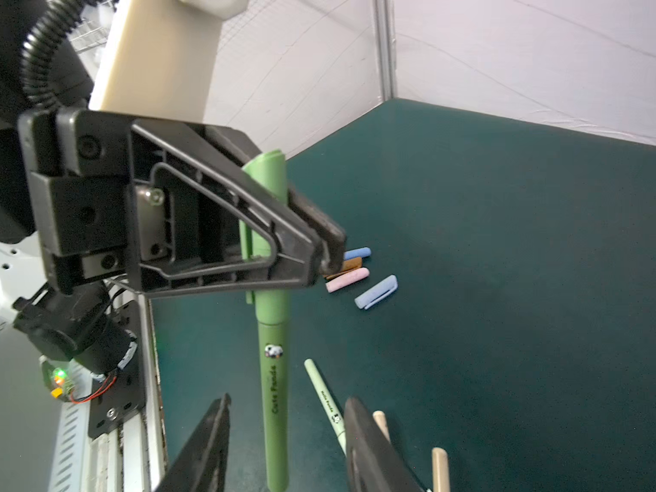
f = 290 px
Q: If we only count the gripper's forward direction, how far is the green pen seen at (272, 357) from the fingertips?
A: Still 18mm.
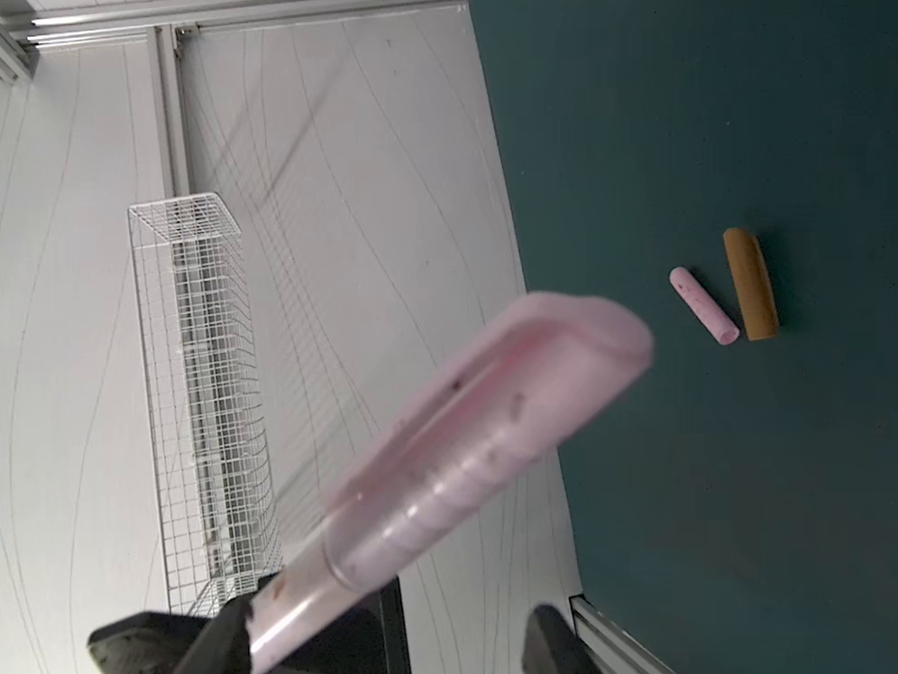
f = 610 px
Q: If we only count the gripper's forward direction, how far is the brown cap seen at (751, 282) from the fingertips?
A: Still 232mm.
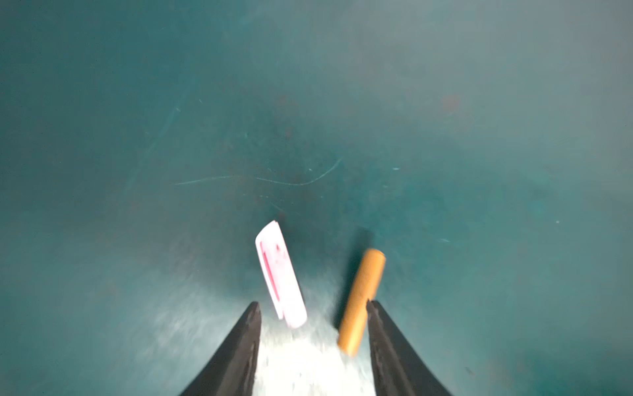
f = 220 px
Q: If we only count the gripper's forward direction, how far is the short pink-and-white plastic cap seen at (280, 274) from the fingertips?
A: Still 38mm.
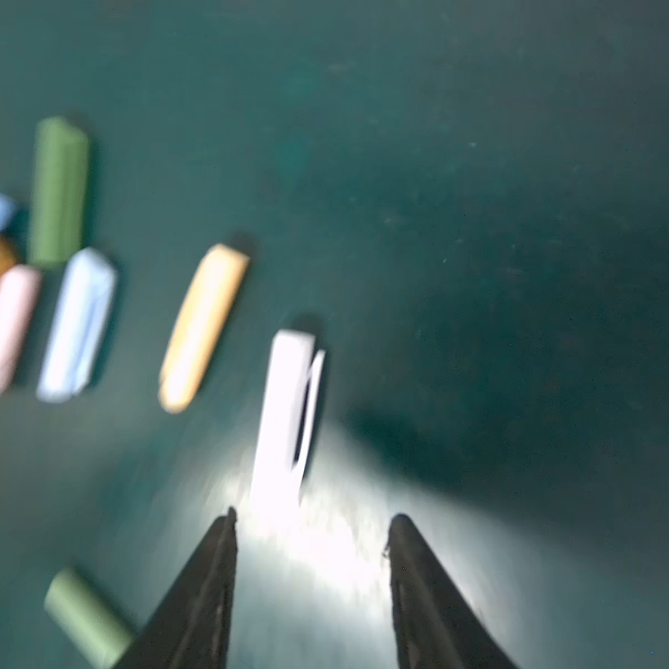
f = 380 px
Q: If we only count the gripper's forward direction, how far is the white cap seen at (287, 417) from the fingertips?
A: Still 39mm.
